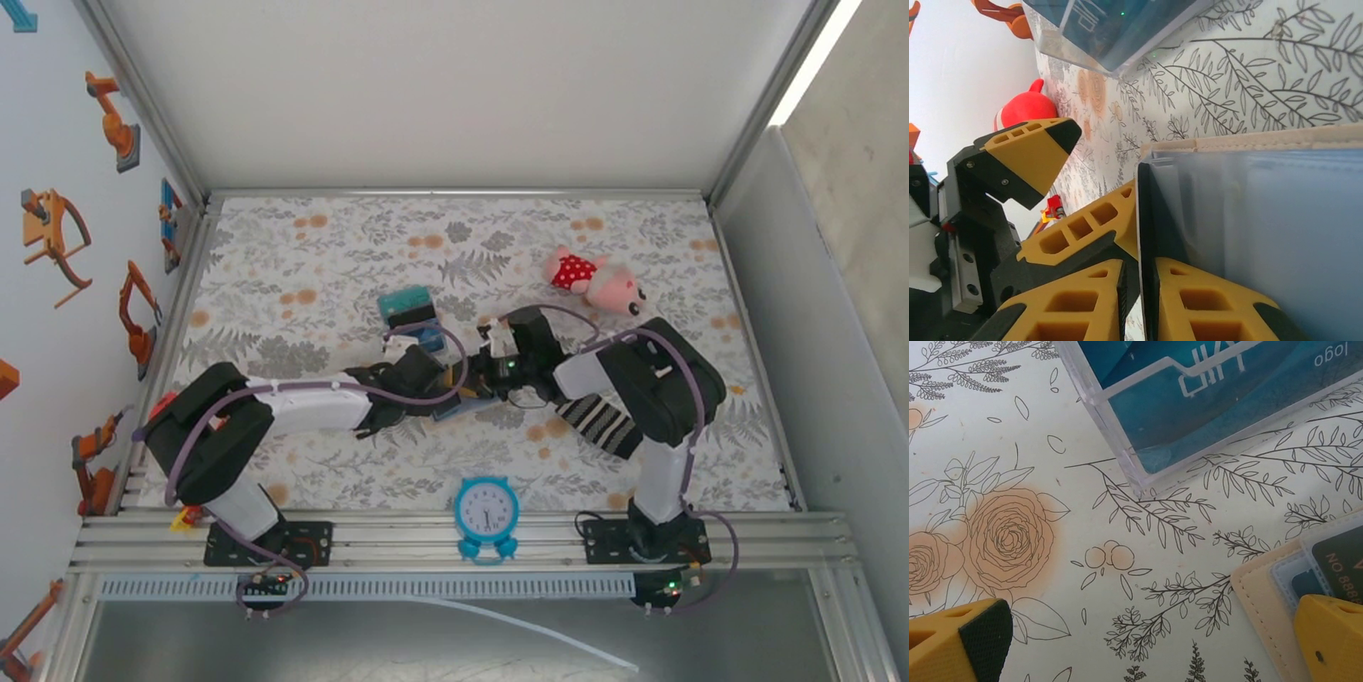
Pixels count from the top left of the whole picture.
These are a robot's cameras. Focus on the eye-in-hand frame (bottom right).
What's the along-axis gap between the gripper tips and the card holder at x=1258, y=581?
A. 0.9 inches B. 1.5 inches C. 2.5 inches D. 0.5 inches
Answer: D
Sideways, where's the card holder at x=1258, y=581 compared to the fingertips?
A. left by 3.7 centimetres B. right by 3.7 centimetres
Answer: B
